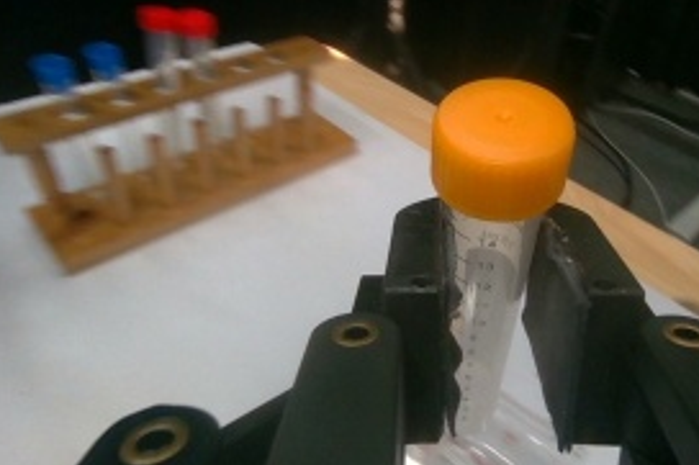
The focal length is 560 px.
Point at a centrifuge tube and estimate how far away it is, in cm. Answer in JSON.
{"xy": [504, 122], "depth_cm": 7.3}
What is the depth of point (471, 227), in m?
0.081
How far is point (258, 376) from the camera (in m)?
0.316
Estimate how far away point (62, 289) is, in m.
0.349
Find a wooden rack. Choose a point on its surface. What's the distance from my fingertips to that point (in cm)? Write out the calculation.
Where the fingertips would meet: at (477, 250), depth ≈ 11.2 cm
Wooden rack: at (96, 222), depth ≈ 37.6 cm
Ahead = object depth - fingertip depth = 37.6 - 11.2 = 26.4 cm
Right of the fingertips ≈ -23.7 cm
Down from the fingertips ≈ -0.3 cm
Straight-line distance = √(ahead² + right² + down²) = √(26.4² + (-23.7)² + (-0.3)²) = 35.5 cm
